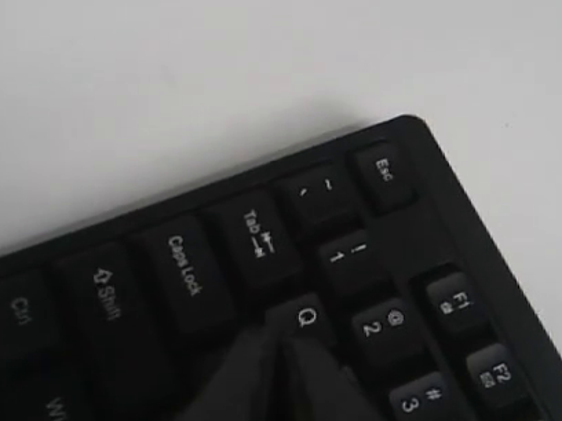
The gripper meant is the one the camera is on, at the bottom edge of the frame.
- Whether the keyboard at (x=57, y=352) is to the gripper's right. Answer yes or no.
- no
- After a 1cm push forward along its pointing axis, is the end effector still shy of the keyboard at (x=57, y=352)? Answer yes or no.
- yes
